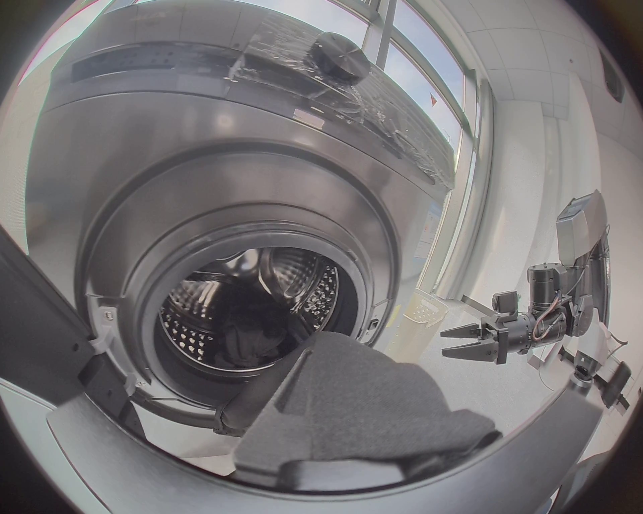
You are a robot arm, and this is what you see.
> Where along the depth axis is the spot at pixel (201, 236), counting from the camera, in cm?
The spot at pixel (201, 236) sits about 12.4 centimetres away.
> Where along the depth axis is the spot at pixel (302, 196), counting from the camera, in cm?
The spot at pixel (302, 196) sits about 15.5 centimetres away.
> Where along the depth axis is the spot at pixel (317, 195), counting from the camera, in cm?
The spot at pixel (317, 195) sits about 16.1 centimetres away.
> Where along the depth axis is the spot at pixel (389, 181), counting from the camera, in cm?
The spot at pixel (389, 181) sits about 19.0 centimetres away.
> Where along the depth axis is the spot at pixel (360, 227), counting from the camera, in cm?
The spot at pixel (360, 227) sits about 20.3 centimetres away.
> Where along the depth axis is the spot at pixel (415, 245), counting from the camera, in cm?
The spot at pixel (415, 245) sits about 27.2 centimetres away.
